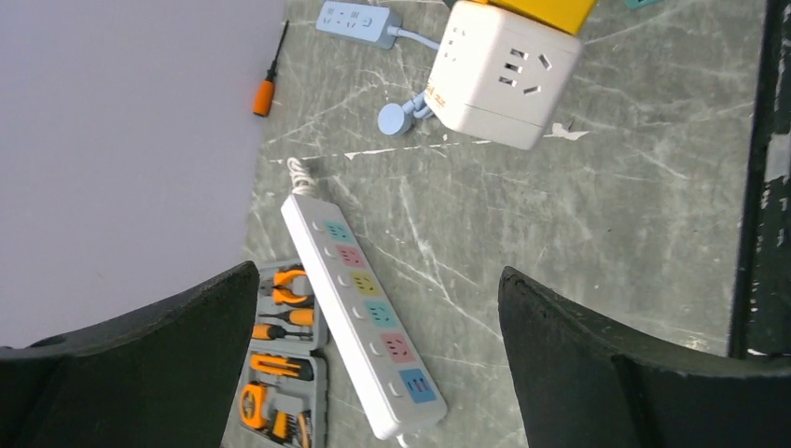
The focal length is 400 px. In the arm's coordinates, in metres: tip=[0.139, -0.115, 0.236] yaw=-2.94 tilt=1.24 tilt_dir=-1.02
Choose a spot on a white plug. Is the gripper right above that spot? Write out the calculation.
White plug: at (506, 60)
Going straight down, the gripper lands at: (596, 295)
Offset right in the image ≈ 0.029 m (as if seen from straight overhead; perspective puts the point's pixel left of the landing spot)
Offset up in the image ≈ 0.100 m
Image right, in the arm's axes = (cos(yaw), sin(yaw)) = (cos(-2.94), sin(-2.94)) = (-0.980, -0.200)
Image up, in the arm's axes = (-sin(yaw), cos(yaw)) = (0.200, -0.980)
Move = offset right · image right + offset up · image up = 0.029 · (-0.980, -0.200) + 0.100 · (0.200, -0.980) = (-0.008, -0.104) m
New position = tip + move = (0.139, -0.115) + (-0.008, -0.104) = (0.131, -0.219) m
Length of the move = √((-0.008)² + (-0.104)²) = 0.104 m
Lined up (within 0.02 m)? 0.104 ≥ 0.02, so no
